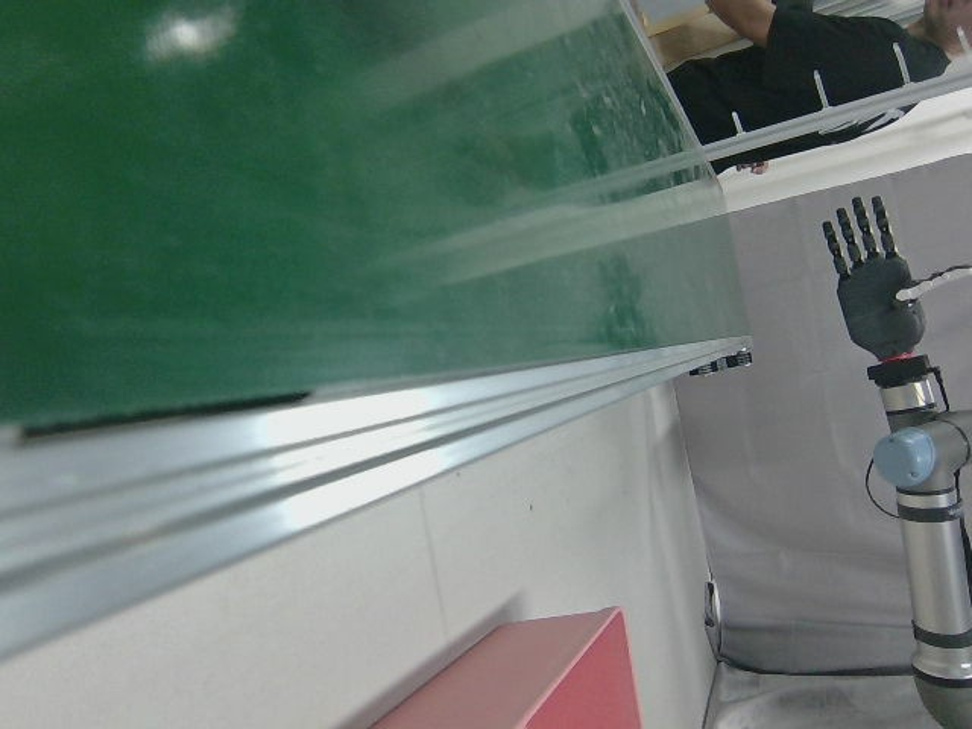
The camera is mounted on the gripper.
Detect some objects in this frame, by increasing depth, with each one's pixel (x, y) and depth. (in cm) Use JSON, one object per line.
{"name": "green board", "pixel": [202, 204], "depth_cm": 9.3}
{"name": "red box", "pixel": [570, 672], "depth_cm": 58.7}
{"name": "black plastic part", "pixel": [946, 514], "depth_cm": 97.4}
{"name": "black plastic part", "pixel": [930, 638], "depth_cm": 100.2}
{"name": "black plastic part", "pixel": [896, 372], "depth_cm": 108.7}
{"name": "black plastic part", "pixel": [886, 327], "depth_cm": 111.9}
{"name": "black plastic part", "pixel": [889, 245], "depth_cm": 114.4}
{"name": "black plastic part", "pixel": [869, 242], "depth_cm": 115.4}
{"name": "black plastic part", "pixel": [849, 237], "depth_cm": 117.9}

